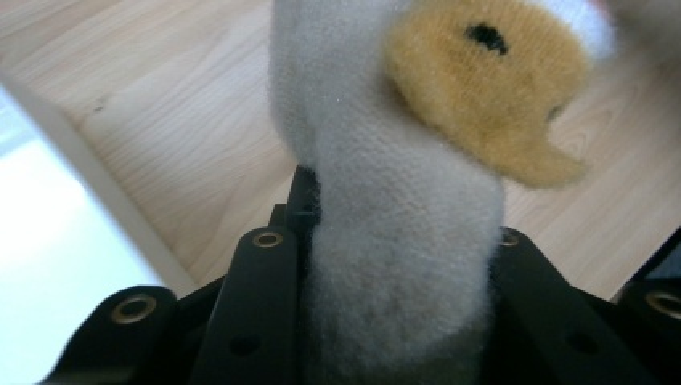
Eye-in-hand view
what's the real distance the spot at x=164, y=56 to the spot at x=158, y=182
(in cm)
9.1 cm
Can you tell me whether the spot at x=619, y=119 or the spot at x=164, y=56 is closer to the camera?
the spot at x=164, y=56
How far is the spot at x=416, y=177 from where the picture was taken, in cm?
6.1 cm
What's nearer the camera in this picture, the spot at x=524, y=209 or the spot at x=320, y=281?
the spot at x=320, y=281
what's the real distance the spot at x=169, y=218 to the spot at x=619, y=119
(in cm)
38.2 cm
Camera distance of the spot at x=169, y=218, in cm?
23.6 cm
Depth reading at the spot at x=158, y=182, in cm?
23.8 cm
